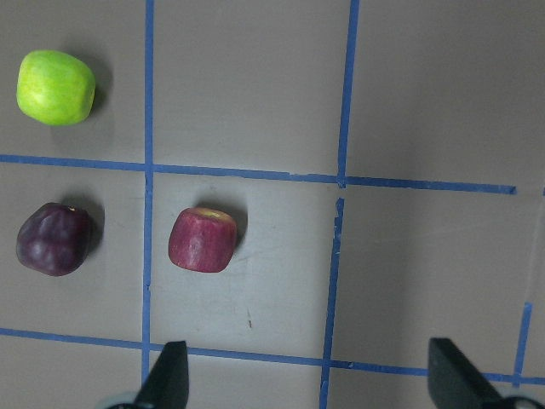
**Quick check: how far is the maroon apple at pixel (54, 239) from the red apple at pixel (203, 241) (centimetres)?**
17.6 centimetres

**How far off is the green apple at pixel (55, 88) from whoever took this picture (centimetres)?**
41.9 centimetres

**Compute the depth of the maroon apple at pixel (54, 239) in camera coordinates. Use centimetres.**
45.3 centimetres

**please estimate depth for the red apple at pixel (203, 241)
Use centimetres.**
43.1 centimetres

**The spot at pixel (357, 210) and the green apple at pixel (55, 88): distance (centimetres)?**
36.5 centimetres

